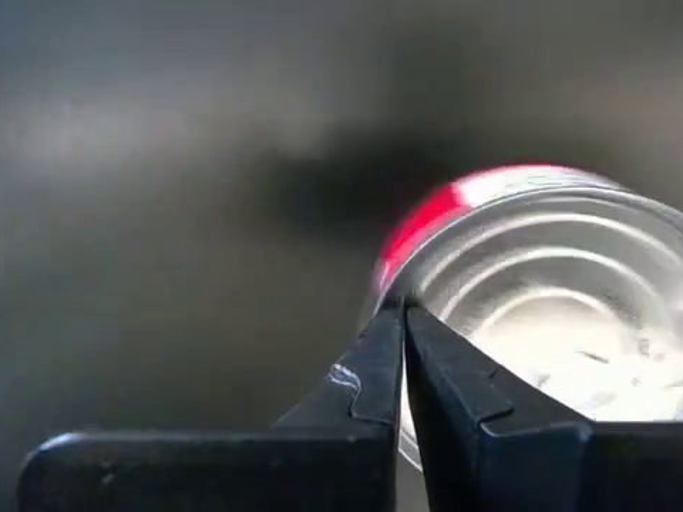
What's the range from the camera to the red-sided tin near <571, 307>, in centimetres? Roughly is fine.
11 centimetres
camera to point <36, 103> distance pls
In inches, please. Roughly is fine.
5 inches
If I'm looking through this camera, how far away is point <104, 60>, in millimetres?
125 millimetres
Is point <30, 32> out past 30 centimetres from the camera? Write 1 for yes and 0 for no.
0
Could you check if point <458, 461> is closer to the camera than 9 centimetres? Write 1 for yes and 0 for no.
1
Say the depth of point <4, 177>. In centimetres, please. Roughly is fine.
14 centimetres
